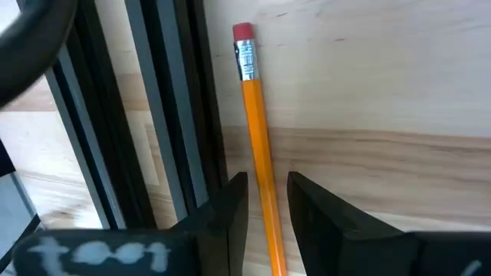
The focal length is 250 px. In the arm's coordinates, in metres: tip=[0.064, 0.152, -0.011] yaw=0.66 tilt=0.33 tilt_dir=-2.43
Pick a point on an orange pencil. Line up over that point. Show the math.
Orange pencil: pixel (259, 138)
Where the gripper would land: (270, 183)
Gap right in the picture ≈ -0.005 m
Gap up in the picture ≈ 0.021 m
Picture right, in the arm's axes = (cos(yaw), sin(yaw)) = (cos(0.66), sin(0.66)) = (0.790, 0.613)
Picture up, in the arm's axes = (-sin(yaw), cos(yaw)) = (-0.613, 0.790)
Move = gap right × picture right + gap up × picture up = -0.005 × (0.790, 0.613) + 0.021 × (-0.613, 0.790) = (-0.017, 0.014) m
Target = tip + move = (0.064, 0.152) + (-0.017, 0.014) = (0.047, 0.166) m
Distance to move = √((-0.017)² + 0.014²) = 0.022 m
Lined up before the move (within 0.02 m)? 0.022 ≥ 0.02, so no
